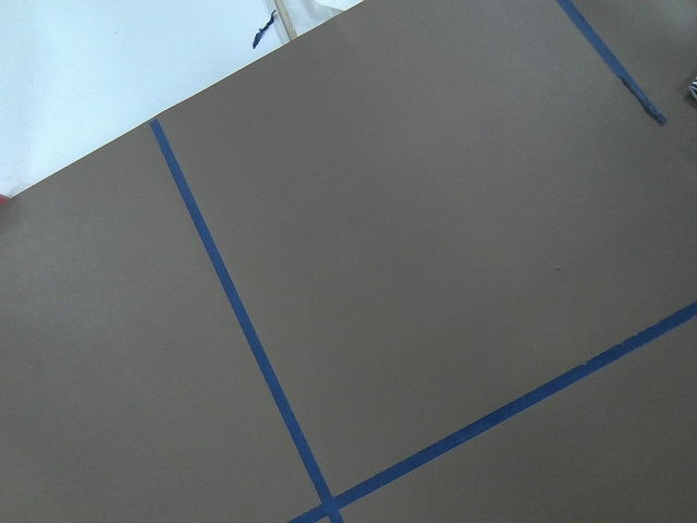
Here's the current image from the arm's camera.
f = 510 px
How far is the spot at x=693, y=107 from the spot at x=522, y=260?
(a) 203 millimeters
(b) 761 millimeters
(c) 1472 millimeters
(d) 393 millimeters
a
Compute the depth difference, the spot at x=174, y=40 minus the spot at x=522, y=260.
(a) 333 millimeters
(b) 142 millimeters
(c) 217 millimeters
c
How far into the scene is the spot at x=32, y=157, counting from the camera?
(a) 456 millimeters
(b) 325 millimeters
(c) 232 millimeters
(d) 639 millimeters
d
